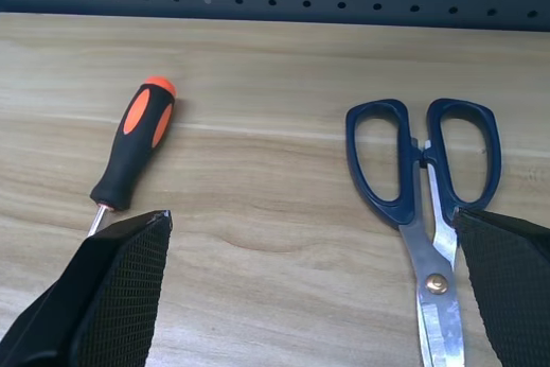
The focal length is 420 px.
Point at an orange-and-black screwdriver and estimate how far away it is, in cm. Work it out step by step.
Position in the image: (134, 140)
Edges: (111, 150), (144, 166)
Span in the image = sqrt((144 - 111)^2 + (166 - 150)^2) = 37 px
True span ≈ 2.2 cm
Depth = focal length * true span / span in the image = 420 * 2.2 / 37 = 25.0 cm
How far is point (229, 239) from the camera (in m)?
0.226
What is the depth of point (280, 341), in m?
0.196
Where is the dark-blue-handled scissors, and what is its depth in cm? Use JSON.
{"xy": [437, 301], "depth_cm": 19.4}
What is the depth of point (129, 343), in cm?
7.4
